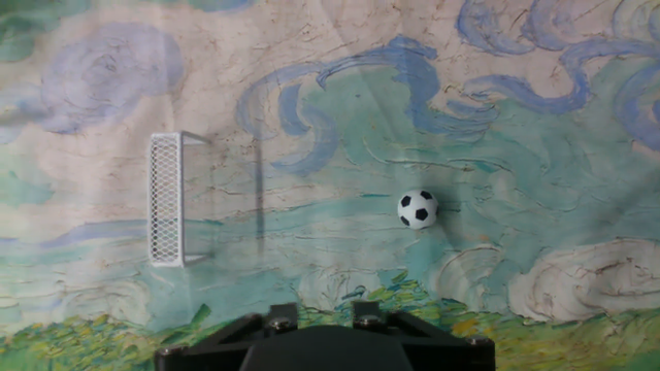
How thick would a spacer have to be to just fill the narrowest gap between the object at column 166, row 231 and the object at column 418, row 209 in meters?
0.164 m
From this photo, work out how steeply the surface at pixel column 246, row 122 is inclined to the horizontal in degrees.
0 degrees
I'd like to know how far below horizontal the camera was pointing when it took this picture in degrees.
83 degrees
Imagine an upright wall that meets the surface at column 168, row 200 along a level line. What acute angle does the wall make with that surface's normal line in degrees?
7 degrees
